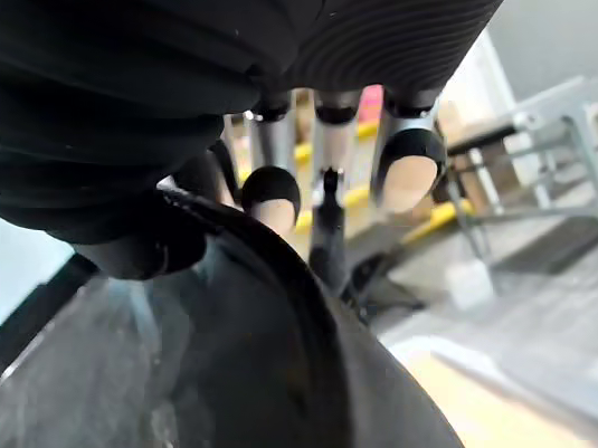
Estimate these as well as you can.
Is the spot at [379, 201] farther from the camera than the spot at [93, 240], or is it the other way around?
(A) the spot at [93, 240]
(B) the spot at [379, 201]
(B) the spot at [379, 201]
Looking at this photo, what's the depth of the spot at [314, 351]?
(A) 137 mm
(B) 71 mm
(B) 71 mm
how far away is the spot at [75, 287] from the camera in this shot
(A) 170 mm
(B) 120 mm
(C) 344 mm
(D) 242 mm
(B) 120 mm
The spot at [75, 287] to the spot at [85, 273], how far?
6 mm
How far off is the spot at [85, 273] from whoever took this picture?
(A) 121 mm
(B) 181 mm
(A) 121 mm
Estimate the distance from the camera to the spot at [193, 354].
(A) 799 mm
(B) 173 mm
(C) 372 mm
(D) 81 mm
(D) 81 mm
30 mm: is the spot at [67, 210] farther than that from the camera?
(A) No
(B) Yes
(B) Yes
